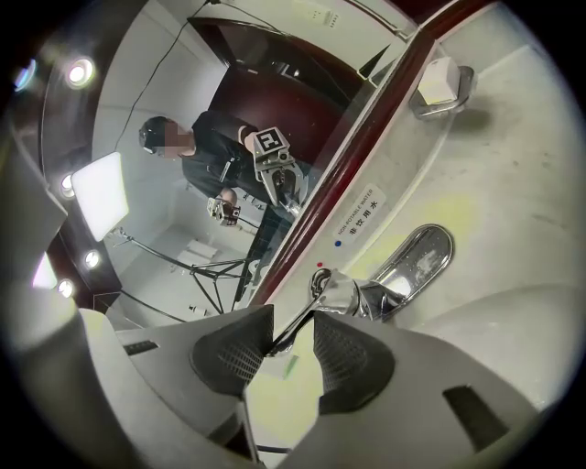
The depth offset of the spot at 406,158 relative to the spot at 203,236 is -150.3cm.
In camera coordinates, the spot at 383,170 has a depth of 16.3cm.
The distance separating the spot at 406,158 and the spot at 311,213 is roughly 16.6cm.
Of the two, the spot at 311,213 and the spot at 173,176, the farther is the spot at 173,176.
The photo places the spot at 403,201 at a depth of 18.8cm.
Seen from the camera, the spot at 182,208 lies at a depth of 155.2cm.
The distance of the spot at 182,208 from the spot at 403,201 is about 220.0cm.
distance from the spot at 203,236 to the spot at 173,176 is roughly 89.7cm
